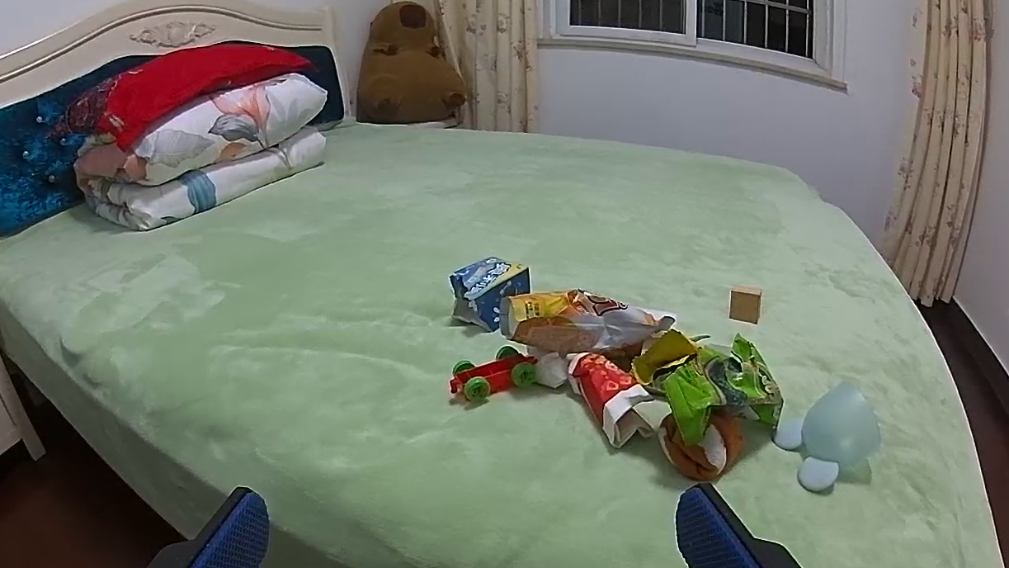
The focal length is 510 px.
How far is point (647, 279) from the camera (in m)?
0.623
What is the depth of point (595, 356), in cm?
38.8
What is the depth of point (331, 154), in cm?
157.4
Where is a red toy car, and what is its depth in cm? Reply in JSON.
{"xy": [472, 381], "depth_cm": 39.1}
